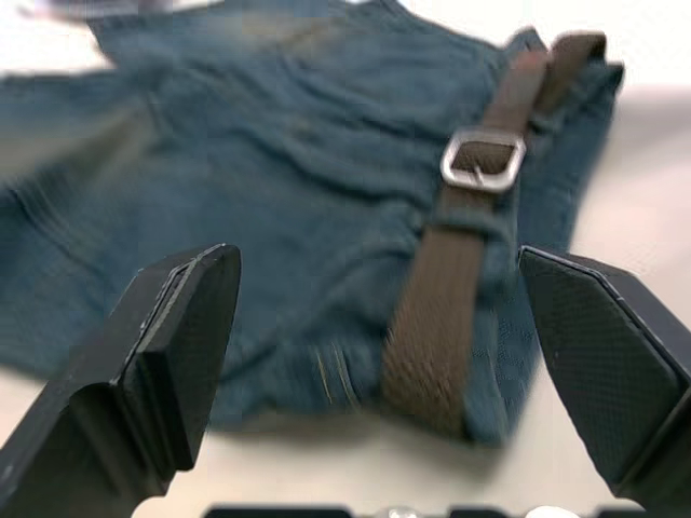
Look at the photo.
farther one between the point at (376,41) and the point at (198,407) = The point at (376,41)
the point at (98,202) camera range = 0.273 meters
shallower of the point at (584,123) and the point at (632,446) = The point at (632,446)
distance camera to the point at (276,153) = 0.302 meters
